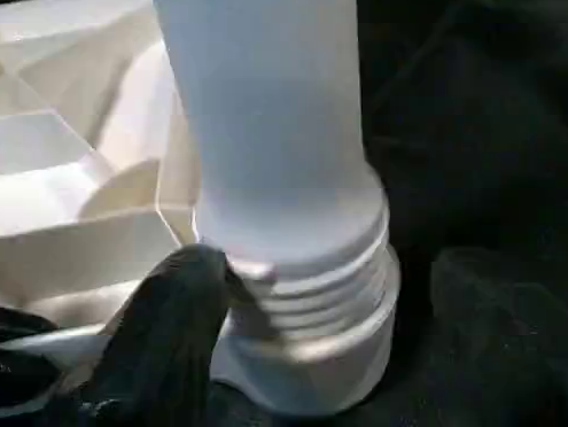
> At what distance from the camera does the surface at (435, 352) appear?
14.9 centimetres
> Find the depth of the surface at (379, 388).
14.2 centimetres
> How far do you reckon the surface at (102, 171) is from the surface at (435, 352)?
21.2 centimetres
